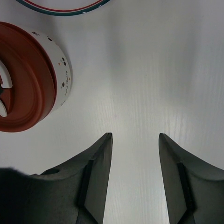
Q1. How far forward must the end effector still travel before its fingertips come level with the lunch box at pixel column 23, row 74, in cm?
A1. Depth-wise, along the approach, the lunch box at pixel column 23, row 74 lies in front of the fingers by 6 centimeters.

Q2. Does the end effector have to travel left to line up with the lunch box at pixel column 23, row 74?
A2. Yep

